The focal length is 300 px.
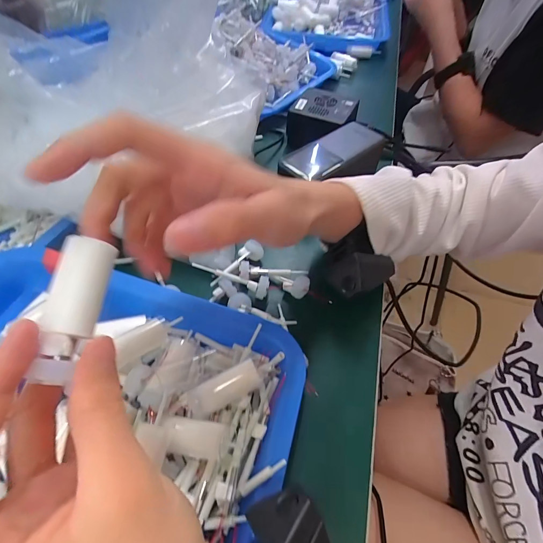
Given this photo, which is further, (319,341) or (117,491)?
(319,341)

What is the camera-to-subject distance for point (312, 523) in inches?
5.58

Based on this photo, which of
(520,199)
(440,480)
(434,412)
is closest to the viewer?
(520,199)

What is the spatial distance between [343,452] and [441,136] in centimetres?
69.8

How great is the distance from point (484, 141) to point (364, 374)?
1.940 feet

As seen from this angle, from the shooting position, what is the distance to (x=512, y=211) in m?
0.247

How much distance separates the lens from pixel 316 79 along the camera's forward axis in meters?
0.503

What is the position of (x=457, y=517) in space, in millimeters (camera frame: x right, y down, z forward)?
(209, 276, 342)

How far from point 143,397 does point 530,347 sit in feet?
1.012

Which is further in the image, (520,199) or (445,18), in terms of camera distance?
(445,18)

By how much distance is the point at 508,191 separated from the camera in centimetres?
24.3

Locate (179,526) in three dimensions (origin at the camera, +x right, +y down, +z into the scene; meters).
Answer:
(-0.032, 0.089, 0.107)

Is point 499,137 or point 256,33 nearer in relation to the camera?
point 256,33

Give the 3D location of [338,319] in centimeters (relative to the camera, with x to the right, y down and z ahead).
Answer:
(5.7, 4.1, 26.2)

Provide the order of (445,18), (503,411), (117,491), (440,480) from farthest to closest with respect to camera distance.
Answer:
(445,18) > (440,480) > (503,411) > (117,491)

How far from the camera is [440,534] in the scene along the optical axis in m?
0.330

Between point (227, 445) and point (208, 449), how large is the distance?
1.1 cm

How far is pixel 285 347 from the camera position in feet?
0.748

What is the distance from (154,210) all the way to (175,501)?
0.143 meters

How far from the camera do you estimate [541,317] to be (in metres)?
0.243

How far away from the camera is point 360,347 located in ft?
0.829

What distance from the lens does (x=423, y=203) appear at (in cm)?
26.1

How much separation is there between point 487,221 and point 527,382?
0.146m
